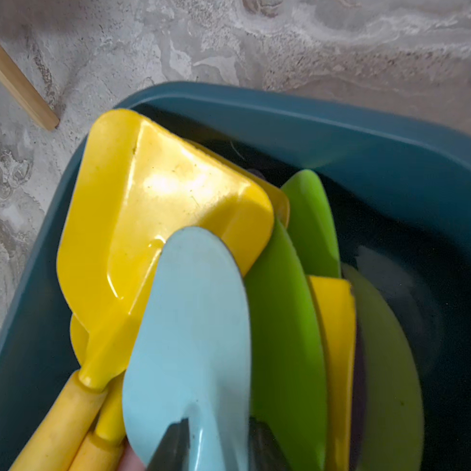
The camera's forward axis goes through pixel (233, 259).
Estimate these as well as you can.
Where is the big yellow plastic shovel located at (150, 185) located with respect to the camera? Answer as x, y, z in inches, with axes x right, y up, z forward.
[-1.0, 0.9, 4.7]
